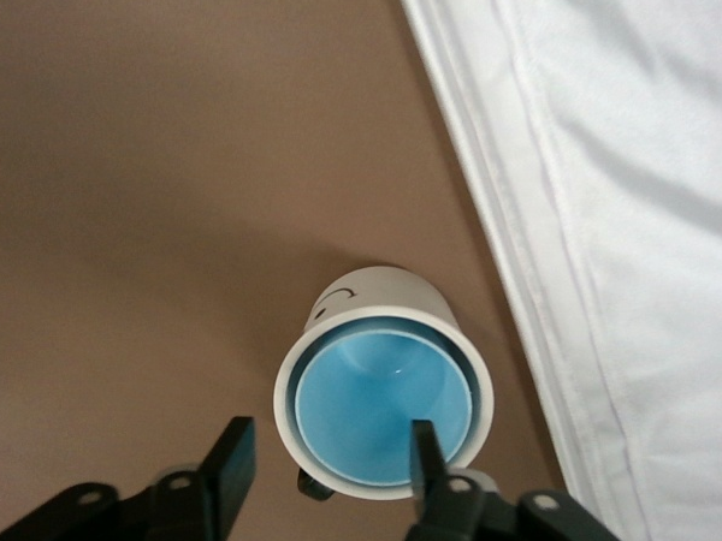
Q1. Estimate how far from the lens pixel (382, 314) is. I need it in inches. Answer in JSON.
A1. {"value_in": 8.3}

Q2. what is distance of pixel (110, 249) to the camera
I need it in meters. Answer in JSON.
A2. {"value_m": 0.294}

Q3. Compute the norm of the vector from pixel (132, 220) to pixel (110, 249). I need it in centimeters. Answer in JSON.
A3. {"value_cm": 2.5}

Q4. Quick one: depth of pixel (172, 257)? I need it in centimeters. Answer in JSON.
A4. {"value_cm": 29.4}

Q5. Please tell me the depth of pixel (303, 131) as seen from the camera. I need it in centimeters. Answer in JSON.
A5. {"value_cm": 27.3}

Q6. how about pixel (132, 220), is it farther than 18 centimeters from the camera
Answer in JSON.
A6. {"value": true}

